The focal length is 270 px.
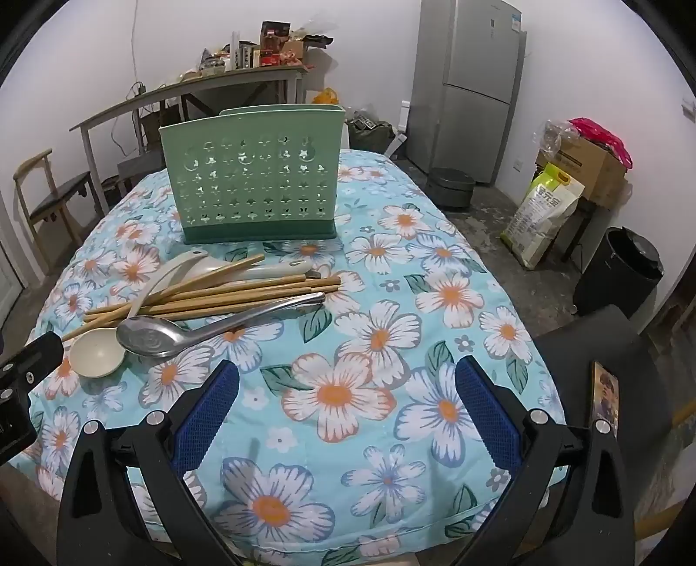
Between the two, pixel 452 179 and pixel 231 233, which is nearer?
pixel 231 233

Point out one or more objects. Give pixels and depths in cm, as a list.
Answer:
- spoon [174, 335]: 18.4 cm
- holder [252, 174]: 23.7 cm
- desk [392, 479]: 12.5 cm

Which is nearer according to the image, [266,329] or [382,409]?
[382,409]

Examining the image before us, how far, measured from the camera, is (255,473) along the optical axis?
12.1 centimetres

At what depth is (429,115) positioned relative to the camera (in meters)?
1.61

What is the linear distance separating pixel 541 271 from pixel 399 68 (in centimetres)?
191.2

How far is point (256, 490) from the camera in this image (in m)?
0.11

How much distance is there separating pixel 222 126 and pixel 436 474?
1.042 feet

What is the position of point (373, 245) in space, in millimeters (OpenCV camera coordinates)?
(31, -45, 284)

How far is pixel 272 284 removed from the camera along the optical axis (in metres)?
0.23

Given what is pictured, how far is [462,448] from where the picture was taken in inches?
5.46

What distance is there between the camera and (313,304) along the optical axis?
0.734 ft

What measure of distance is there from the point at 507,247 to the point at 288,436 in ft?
4.80

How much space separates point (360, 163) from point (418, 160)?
5.806ft

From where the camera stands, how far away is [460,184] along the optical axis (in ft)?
4.44

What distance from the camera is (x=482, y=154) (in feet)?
5.58

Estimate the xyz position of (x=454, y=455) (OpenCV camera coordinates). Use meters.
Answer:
(0.070, 0.106, 0.135)

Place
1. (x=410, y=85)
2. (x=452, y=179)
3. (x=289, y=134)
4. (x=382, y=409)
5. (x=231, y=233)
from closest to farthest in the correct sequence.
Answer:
(x=382, y=409), (x=289, y=134), (x=231, y=233), (x=452, y=179), (x=410, y=85)
